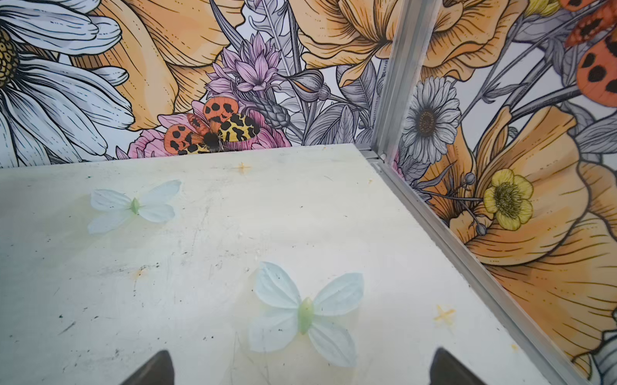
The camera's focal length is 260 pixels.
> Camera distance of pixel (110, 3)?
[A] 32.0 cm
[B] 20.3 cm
A
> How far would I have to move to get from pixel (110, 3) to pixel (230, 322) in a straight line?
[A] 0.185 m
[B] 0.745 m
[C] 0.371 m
C
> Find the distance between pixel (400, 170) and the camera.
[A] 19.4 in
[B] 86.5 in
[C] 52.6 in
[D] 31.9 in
A
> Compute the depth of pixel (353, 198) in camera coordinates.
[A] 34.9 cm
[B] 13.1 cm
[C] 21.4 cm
A
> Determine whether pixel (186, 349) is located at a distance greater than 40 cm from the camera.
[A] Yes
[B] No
B
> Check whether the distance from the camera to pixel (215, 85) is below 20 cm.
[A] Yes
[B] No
B
